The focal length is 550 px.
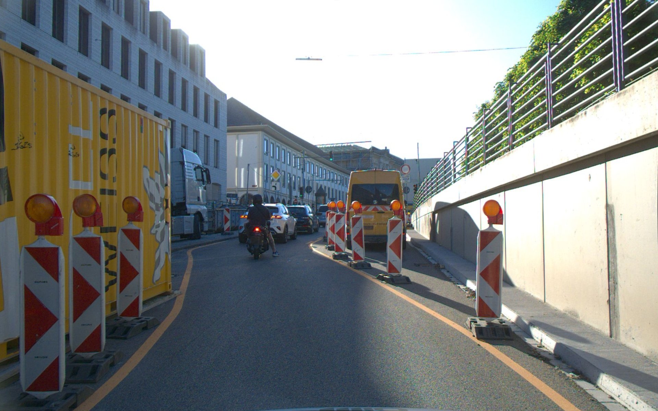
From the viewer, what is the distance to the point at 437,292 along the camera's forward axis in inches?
373

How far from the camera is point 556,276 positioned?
24.6ft

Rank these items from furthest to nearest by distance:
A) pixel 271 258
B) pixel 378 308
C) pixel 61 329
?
pixel 271 258 > pixel 378 308 > pixel 61 329

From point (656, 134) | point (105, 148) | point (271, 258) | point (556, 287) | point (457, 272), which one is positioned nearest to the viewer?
point (656, 134)

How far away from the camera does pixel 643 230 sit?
17.2 ft

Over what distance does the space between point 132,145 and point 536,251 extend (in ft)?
19.4

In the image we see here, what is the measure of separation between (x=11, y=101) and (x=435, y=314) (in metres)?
5.60

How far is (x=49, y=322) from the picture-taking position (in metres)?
4.00

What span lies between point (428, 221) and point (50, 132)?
17.5 m

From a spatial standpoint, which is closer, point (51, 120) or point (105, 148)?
point (51, 120)

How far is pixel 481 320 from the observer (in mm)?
6662

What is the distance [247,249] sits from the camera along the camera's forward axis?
18.0 meters

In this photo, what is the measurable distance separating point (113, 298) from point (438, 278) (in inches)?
280

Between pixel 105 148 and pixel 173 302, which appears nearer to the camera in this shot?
pixel 105 148

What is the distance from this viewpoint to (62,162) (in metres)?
5.50

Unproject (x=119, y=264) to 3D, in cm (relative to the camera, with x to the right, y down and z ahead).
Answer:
(-239, 66, 613)

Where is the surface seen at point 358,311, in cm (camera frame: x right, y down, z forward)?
(34, 146, 775)

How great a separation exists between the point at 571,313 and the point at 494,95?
35159 millimetres

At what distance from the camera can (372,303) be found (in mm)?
8437

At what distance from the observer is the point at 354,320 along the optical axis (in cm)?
729

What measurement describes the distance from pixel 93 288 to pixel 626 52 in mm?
5613

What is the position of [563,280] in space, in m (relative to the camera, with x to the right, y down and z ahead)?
(3.00, 0.98, 7.24)

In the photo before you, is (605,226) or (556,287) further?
(556,287)
